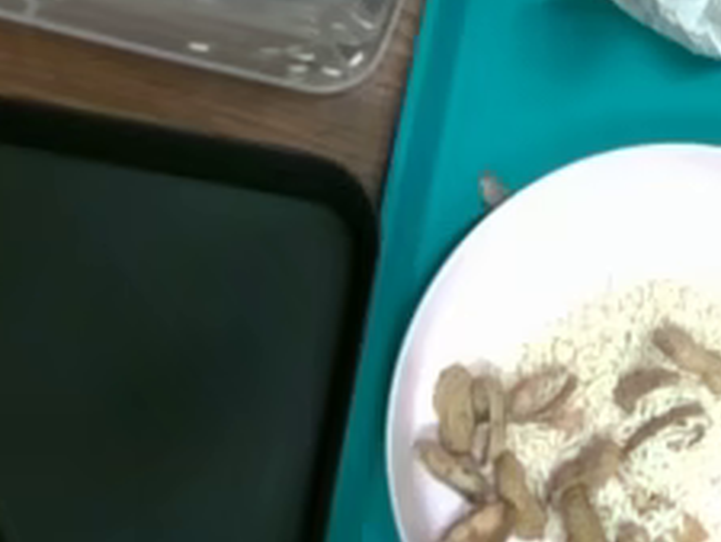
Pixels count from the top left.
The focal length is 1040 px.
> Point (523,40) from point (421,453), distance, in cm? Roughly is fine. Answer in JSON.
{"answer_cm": 14}
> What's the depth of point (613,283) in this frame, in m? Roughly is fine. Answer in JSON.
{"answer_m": 0.34}
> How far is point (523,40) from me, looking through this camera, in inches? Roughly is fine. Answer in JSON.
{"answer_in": 14}
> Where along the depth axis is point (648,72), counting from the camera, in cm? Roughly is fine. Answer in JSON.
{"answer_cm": 35}
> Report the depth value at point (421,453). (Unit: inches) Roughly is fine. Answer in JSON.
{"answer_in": 13}
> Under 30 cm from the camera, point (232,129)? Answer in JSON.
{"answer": false}
